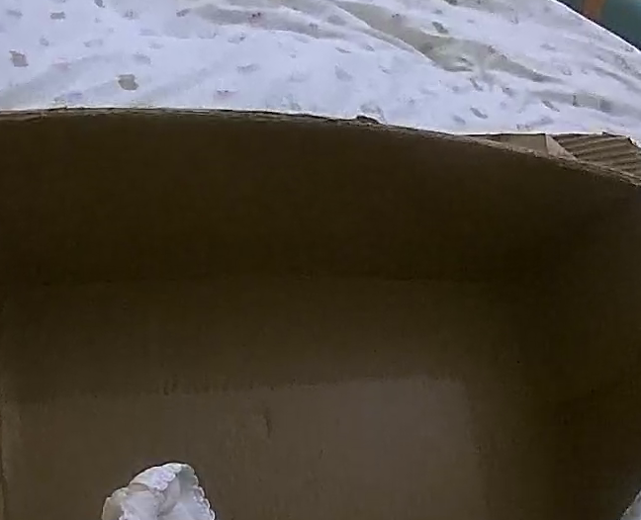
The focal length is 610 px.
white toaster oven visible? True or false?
False

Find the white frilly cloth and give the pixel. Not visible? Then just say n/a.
<155, 514>

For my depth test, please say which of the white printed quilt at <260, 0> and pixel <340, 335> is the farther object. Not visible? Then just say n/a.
My answer is the white printed quilt at <260, 0>.

